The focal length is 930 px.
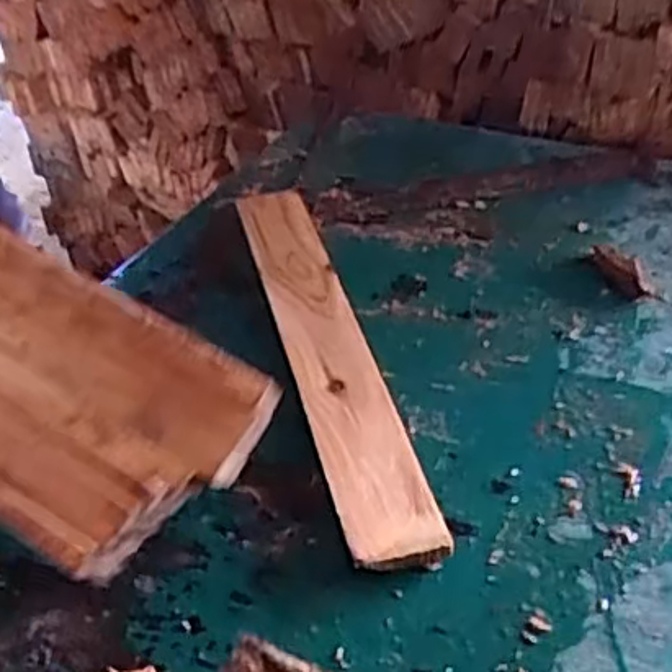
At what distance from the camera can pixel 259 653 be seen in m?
0.45

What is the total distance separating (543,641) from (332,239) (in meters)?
0.52

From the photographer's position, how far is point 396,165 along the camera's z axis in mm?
1099

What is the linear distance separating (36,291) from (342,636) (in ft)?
1.07

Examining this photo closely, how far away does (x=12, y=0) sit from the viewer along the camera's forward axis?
1.57 m

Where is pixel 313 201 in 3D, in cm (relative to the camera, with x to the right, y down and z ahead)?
(-2.5, -14.9, 104.5)

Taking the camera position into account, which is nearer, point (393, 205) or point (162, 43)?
point (393, 205)

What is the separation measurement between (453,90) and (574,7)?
25.6cm

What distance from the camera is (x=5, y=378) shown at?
0.66 m

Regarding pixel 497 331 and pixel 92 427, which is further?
pixel 497 331

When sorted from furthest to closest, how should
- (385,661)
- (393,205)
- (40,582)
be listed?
(393,205) > (40,582) > (385,661)

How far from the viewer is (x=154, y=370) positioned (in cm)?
65.9

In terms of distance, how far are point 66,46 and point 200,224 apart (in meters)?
0.71

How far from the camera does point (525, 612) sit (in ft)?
2.05

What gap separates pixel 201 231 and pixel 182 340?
1.283ft

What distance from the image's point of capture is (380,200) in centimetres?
103.7

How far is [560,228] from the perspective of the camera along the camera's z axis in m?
0.96

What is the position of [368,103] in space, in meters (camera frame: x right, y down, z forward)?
(0.047, -0.330, 1.341)

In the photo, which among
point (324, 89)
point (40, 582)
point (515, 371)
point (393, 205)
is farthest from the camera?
point (324, 89)

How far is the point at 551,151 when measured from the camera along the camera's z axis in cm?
105.8

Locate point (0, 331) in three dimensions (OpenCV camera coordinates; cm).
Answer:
(-24.0, -0.3, 66.5)

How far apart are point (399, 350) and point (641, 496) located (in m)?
0.25

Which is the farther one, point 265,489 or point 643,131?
point 643,131
